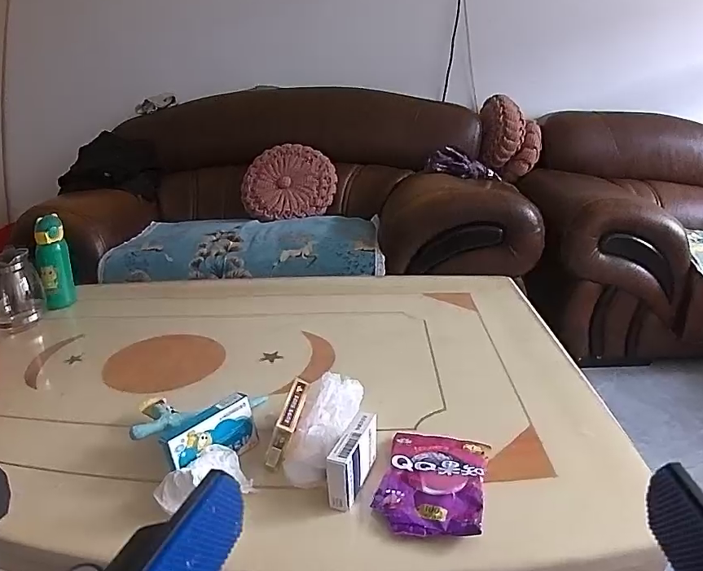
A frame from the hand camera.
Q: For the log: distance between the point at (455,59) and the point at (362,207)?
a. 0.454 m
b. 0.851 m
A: b
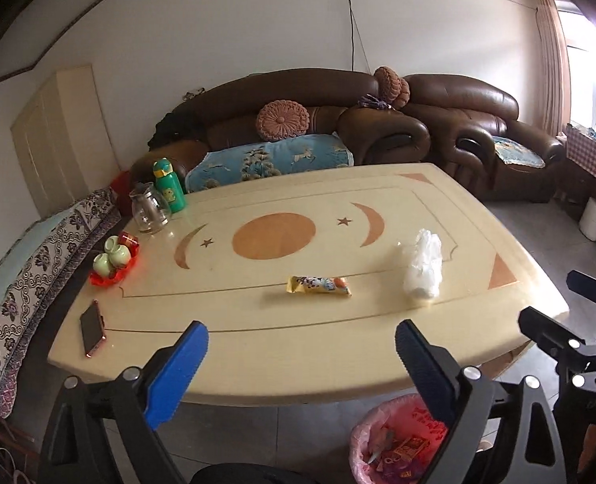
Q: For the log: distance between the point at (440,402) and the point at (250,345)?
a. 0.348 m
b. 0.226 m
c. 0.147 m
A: a
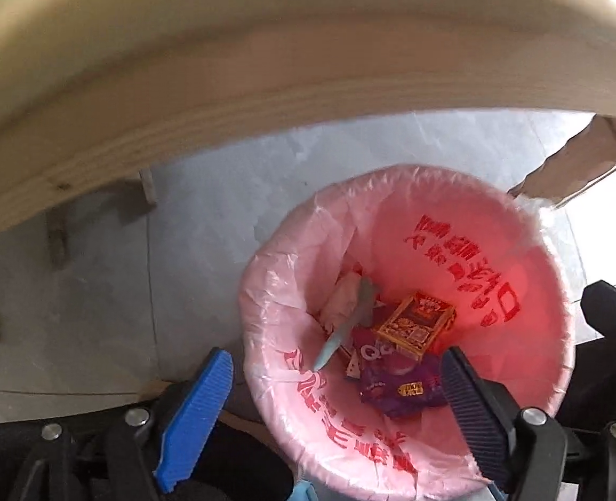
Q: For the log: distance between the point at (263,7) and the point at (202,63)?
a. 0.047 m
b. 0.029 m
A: b
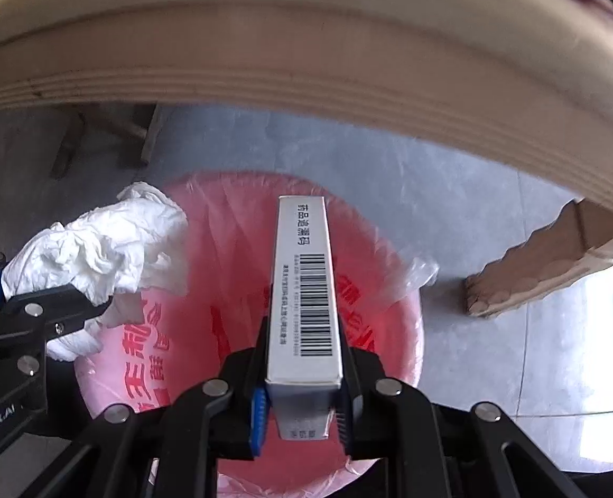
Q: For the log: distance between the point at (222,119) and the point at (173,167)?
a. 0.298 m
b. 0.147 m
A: b
